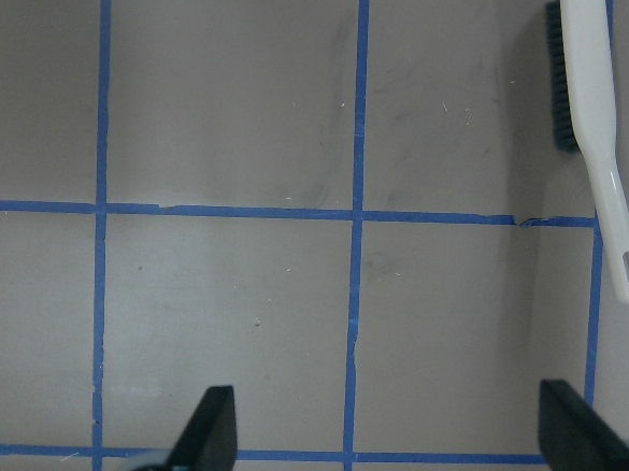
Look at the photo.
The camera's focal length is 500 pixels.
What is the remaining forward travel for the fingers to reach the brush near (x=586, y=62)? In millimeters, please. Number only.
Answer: 290
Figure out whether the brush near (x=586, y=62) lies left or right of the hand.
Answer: right
